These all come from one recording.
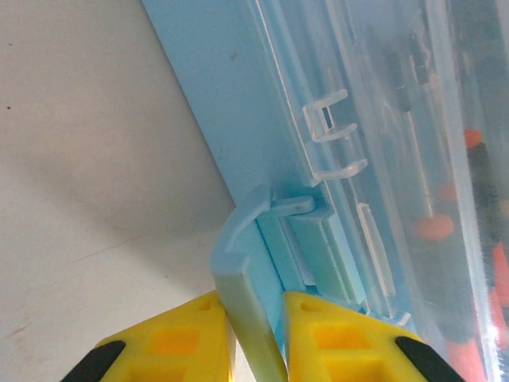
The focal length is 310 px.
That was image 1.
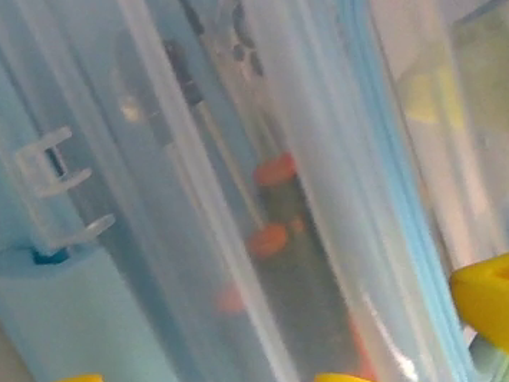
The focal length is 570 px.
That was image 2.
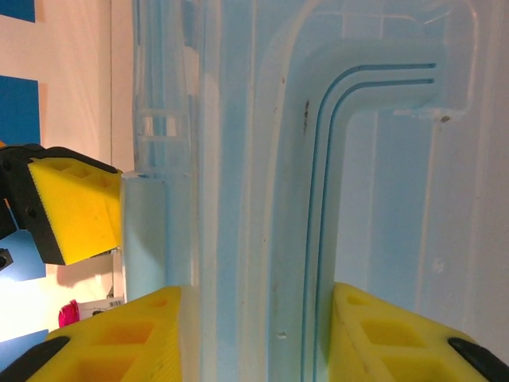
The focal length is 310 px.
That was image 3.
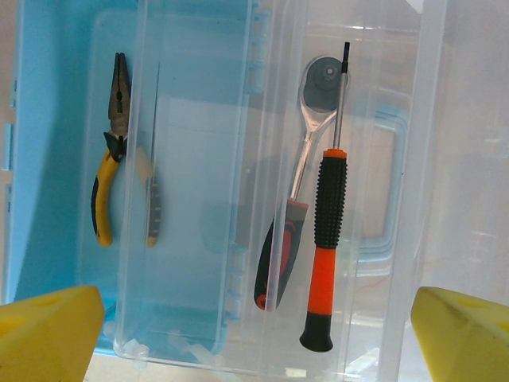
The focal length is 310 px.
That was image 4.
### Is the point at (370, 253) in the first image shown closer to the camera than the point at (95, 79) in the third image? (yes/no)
yes

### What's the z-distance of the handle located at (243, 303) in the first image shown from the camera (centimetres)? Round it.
7cm

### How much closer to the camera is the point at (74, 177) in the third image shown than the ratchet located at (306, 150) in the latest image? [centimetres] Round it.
2cm

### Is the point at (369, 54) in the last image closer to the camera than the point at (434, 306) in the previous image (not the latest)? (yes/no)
no

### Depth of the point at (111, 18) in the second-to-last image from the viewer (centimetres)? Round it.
65cm

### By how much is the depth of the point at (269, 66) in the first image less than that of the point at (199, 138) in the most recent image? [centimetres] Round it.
18cm

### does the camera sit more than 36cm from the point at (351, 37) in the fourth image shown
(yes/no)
no

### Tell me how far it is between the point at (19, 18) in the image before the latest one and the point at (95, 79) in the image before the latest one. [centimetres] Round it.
16cm

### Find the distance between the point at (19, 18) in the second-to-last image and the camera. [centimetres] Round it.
59cm

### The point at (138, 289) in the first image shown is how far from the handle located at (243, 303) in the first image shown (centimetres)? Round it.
7cm

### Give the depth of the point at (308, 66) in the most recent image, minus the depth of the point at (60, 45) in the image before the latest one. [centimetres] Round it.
-46cm

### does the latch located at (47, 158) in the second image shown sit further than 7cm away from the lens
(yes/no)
yes

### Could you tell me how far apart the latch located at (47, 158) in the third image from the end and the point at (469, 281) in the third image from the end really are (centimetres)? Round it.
10cm

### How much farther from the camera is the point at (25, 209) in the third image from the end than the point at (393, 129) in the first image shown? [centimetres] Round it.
2cm

